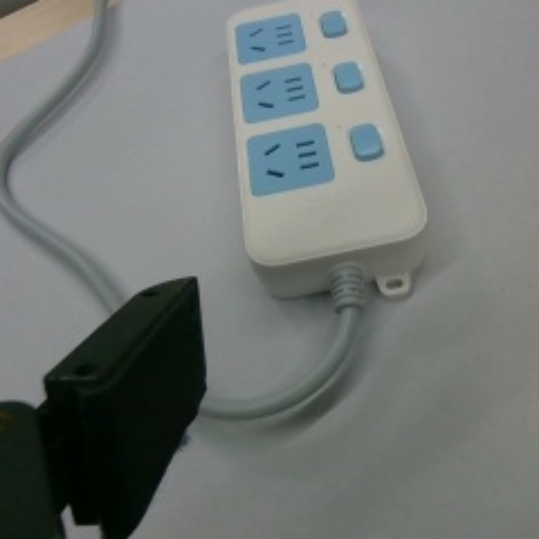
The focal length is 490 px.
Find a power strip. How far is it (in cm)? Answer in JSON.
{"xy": [331, 196], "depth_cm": 19.1}
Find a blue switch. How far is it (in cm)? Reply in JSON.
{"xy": [364, 133], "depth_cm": 20.4}
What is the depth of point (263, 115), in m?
0.218
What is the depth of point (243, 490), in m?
0.167
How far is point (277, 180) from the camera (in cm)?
19.8
